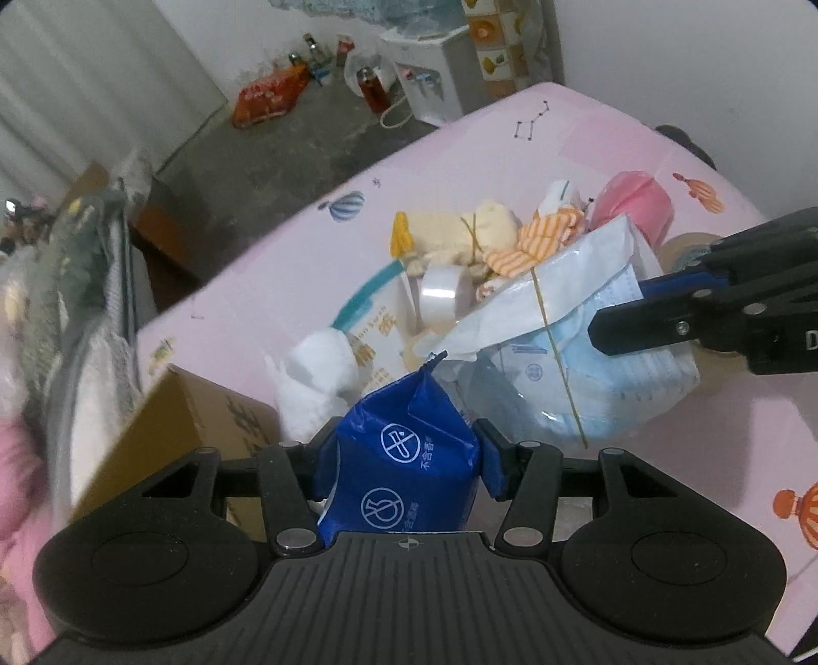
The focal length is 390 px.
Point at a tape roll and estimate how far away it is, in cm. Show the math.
Pixel: (447, 289)
Opposite edges: (419, 297), (473, 297)
Size in pixels = 473 − 419 = 54 px
True size ≈ 3.7 cm
Distance = focal length × true size ÷ size in pixels = 390 × 3.7 ÷ 54 = 26.7 cm
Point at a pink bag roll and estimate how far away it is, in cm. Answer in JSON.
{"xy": [632, 192], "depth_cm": 23.8}
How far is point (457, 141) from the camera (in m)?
0.374
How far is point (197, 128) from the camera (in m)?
1.911
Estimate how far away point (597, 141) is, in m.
0.319
